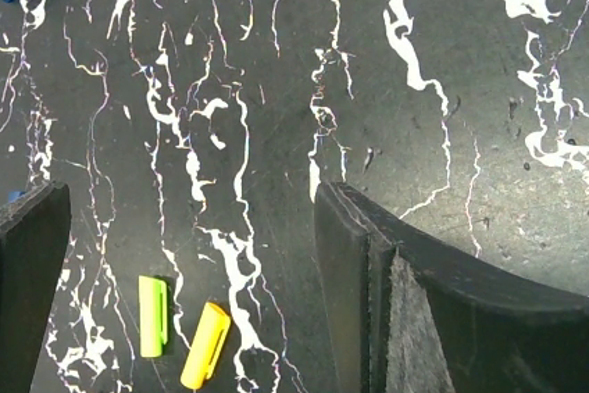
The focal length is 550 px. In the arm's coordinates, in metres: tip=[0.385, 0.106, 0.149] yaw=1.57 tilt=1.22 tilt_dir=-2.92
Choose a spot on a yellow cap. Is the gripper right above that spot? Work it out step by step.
Yellow cap: at (214, 322)
Spot straight below the gripper: (341, 231)
Offset right in the picture ≈ -0.065 m
Offset up in the picture ≈ -0.043 m
Picture right, in the arm's axes = (cos(yaw), sin(yaw)) = (cos(1.57), sin(1.57)) = (0.001, 1.000)
Picture up, in the arm's axes = (-sin(yaw), cos(yaw)) = (-1.000, 0.001)
Move = offset right × picture right + offset up × picture up = -0.065 × (0.001, 1.000) + (-0.043) × (-1.000, 0.001) = (0.043, -0.065) m
Goal = tip + move = (0.385, 0.106) + (0.043, -0.065) = (0.428, 0.041) m
Distance to move = √(0.043² + (-0.065)²) = 0.078 m
Lined up (within 0.02 m)? 0.078 ≥ 0.02, so no
